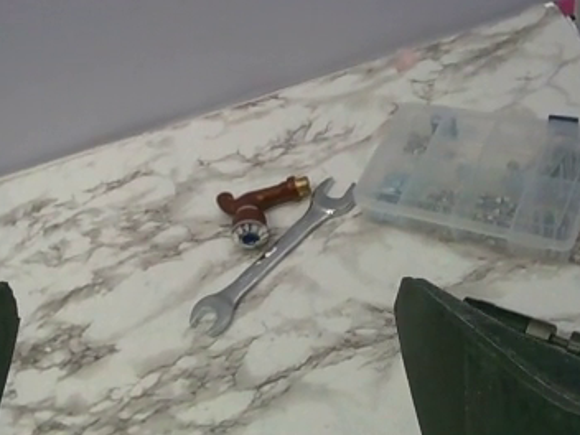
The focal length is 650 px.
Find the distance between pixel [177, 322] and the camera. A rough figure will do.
The depth is 66 cm.
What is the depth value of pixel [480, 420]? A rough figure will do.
Estimated at 10 cm.
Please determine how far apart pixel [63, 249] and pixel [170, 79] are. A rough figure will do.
Around 26 cm, point to point.
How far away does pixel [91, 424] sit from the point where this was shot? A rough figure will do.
Maybe 62 cm.
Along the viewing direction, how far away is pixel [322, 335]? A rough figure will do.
Estimated at 61 cm.
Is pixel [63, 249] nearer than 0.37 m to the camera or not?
No
